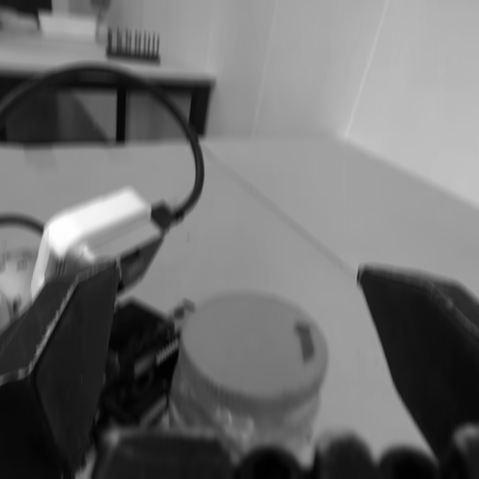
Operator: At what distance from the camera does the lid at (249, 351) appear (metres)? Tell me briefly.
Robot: Estimated at 0.125 m.
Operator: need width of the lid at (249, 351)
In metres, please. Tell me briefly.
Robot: It's about 0.047 m across.
